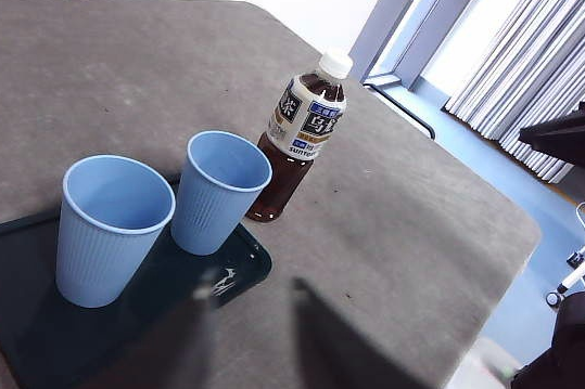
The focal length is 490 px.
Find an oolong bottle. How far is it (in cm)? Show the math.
Position in the image: (302, 132)
Edges: (269, 121), (319, 149)
Apparent size = √((319 − 269)² + (149 − 121)²) = 57 px
True size ≈ 6.2 cm
Depth = focal length × true size / apparent size = 490 × 6.2 / 57 = 53.3 cm
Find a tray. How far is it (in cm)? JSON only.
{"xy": [18, 350], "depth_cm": 36.5}
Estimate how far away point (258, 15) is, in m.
1.137
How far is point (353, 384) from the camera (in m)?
0.076
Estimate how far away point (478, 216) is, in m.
0.822
